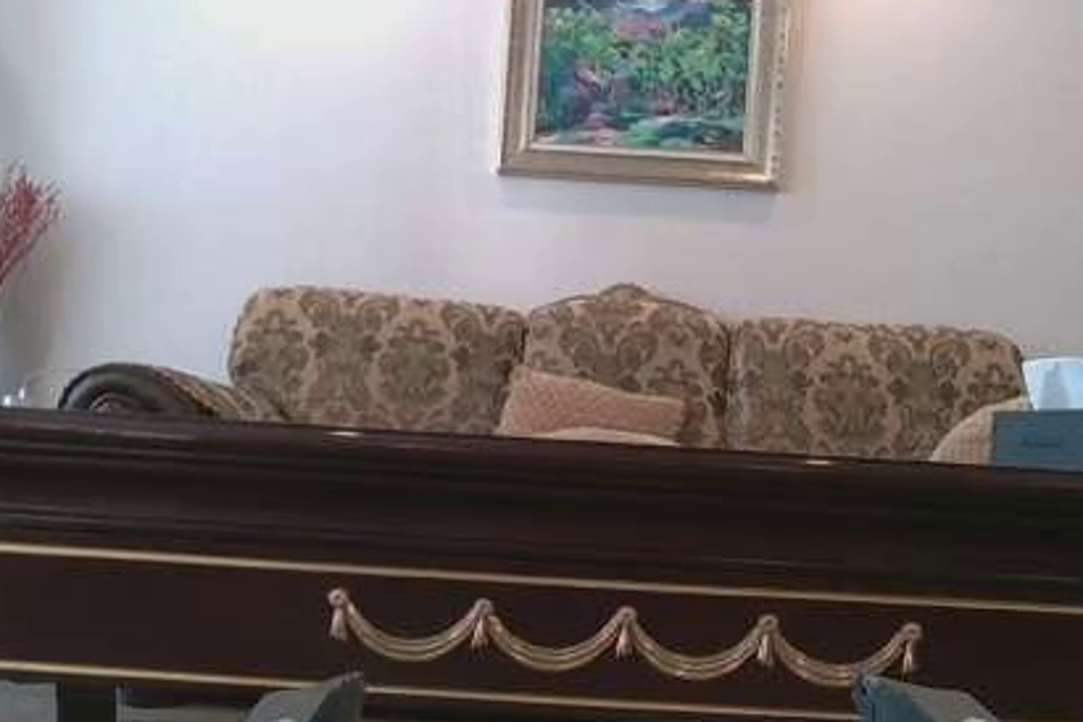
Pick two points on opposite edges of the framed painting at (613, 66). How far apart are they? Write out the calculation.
Real size ~ 79.4 cm
Endpoints: (510, 60), (784, 77)
Size in pixels = sqrt((784 - 510)**2 + (77 - 60)**2) = 275 px
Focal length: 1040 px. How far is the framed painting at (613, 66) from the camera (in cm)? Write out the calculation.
Depth = focal length * real size / size in pixels = 1040 * 79.4 / 275 = 300.3 cm
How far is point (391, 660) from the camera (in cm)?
80.2
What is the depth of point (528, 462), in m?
0.773
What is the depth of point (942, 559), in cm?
79.4
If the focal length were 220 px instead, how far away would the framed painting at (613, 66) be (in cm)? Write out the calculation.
Depth = focal length * real size / size in pixels = 220 * 79.4 / 275 = 63.5 cm
